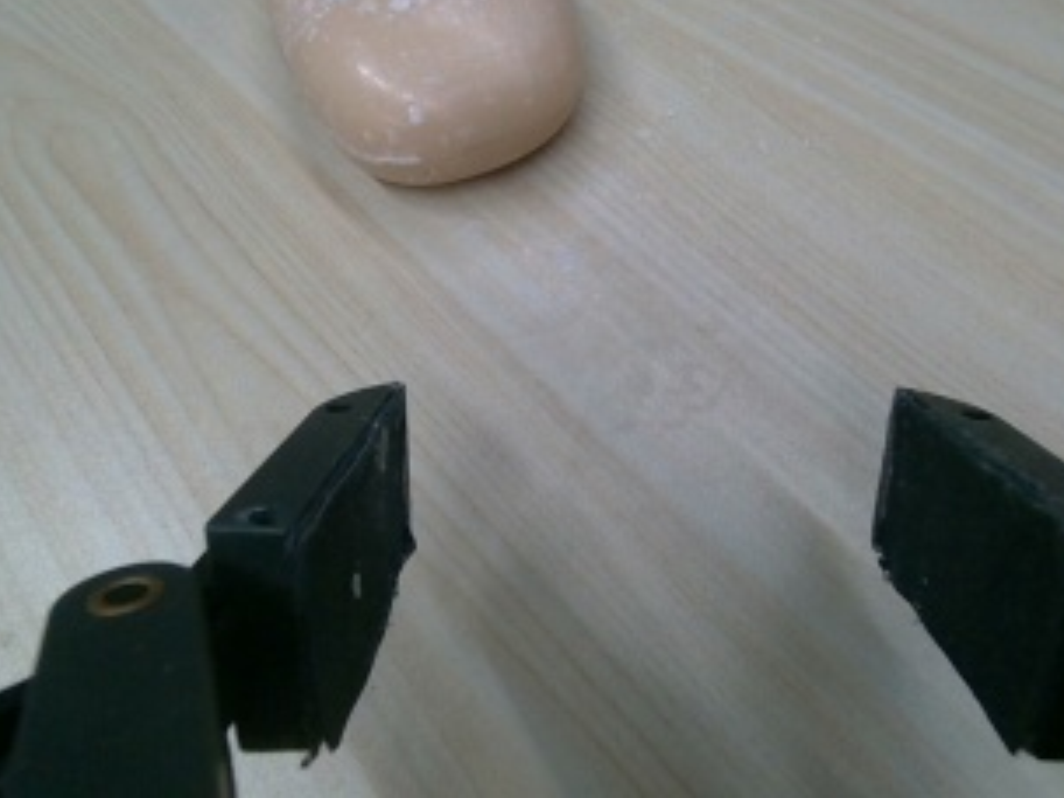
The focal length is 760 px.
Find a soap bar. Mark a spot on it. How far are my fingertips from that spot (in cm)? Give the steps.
Where the fingertips would meet: pixel (628, 436), depth ≈ 11.2 cm
Soap bar: pixel (428, 40), depth ≈ 13.4 cm
Forward = object depth - fingertip depth = 13.4 - 11.2 = 2.2 cm
Right of the fingertips ≈ -3.4 cm
Down from the fingertips ≈ -6.8 cm
Straight-line distance = √(forward² + right² + down²) = √(2.2² + (-3.4)² + (-6.8)²) = 7.9 cm
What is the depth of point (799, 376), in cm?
12.9
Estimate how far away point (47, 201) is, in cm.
15.7
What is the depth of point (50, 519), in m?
0.127
